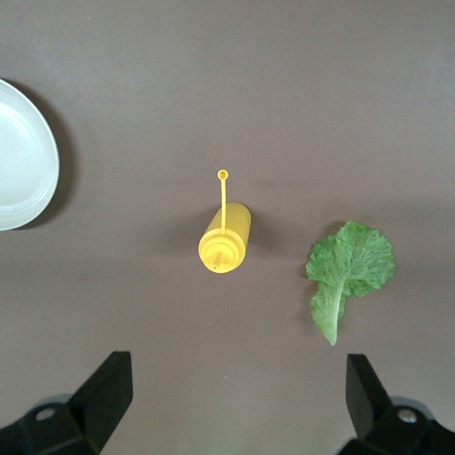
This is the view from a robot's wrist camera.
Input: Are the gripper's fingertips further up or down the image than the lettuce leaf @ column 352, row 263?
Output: down
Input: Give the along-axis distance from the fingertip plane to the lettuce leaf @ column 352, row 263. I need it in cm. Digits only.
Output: 33.8
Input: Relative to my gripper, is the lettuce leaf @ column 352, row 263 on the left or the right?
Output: right
